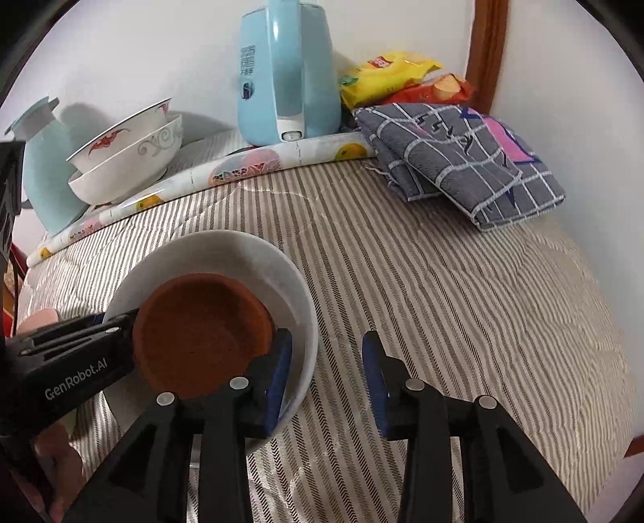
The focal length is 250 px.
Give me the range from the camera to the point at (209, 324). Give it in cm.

11.8 centimetres

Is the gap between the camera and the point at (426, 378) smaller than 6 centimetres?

no

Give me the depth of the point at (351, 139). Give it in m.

0.252 metres

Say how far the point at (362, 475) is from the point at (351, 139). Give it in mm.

306 millimetres

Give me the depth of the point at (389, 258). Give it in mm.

192 millimetres

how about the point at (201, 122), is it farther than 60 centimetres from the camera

no

